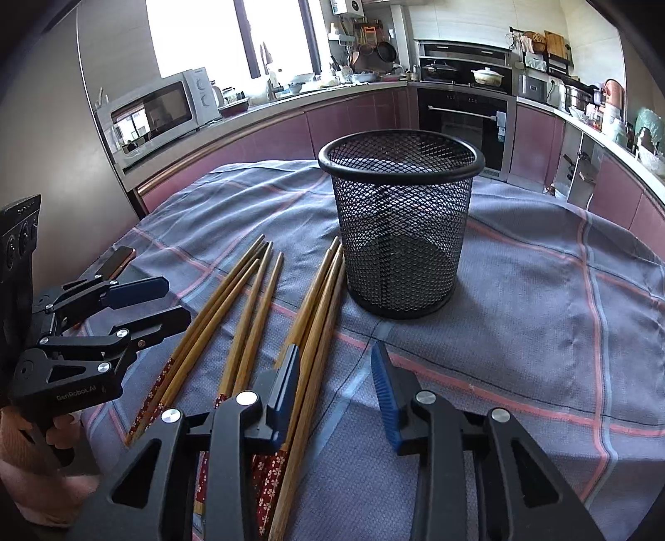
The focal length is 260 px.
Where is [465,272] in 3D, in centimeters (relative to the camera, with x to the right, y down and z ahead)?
(10.0, -1.2, 17.6)

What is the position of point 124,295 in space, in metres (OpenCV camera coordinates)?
(-0.173, 0.006, 0.158)

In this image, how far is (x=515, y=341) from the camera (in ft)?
0.423

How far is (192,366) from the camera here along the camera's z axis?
0.156m

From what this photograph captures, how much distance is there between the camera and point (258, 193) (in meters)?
0.315

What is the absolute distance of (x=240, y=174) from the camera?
14.75 inches

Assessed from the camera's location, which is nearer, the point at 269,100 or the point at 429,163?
the point at 429,163

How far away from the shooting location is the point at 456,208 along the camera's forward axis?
0.356 feet

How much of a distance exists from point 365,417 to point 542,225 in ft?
0.778

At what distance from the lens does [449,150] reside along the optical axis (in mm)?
130

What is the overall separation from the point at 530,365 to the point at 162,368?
254 mm

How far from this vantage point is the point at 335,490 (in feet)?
0.313

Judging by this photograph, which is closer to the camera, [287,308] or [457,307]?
[457,307]

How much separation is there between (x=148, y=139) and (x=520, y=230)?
0.967m

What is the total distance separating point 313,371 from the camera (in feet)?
0.454

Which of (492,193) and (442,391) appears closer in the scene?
(442,391)

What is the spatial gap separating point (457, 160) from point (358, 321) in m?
0.121

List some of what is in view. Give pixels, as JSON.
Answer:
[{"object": "upright black mesh holder", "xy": [400, 225]}]
